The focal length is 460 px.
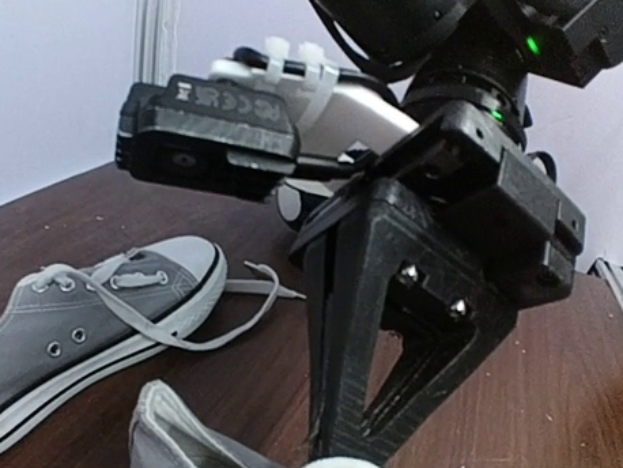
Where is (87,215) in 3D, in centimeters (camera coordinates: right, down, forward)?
(-24.3, -2.2, 45.8)

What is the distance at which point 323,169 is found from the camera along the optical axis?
0.150 m

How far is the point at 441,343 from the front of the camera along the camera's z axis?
146 millimetres

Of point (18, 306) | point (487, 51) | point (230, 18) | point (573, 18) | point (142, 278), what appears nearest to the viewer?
point (573, 18)

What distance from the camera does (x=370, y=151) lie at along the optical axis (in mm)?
160

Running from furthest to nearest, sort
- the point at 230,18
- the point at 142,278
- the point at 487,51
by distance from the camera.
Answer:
the point at 230,18 > the point at 142,278 > the point at 487,51

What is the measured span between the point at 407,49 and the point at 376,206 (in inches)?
3.28

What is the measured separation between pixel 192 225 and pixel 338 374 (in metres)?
0.377

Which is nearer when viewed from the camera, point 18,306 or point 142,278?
point 18,306

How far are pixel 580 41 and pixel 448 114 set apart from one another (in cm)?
9.7

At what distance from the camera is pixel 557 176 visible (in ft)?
1.822

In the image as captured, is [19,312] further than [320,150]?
Yes

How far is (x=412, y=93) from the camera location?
18.0cm

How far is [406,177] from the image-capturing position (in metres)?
0.141

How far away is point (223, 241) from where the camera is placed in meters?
0.447

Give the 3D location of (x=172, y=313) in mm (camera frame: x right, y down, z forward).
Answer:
(-89, 51, 281)

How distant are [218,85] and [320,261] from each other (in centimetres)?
6.5

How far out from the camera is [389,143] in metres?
0.149

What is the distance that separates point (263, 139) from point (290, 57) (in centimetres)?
2.8

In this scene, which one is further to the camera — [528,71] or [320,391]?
[528,71]

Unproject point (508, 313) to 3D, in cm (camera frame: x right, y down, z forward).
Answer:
(6.6, 2.6, 14.3)

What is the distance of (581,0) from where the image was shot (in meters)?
0.154

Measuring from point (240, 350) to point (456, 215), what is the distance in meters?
0.209
